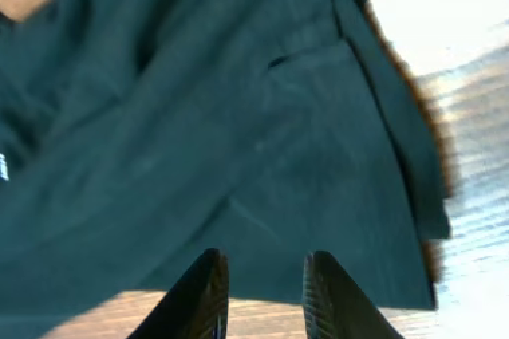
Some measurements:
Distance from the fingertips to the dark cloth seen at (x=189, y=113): 13.0 cm.
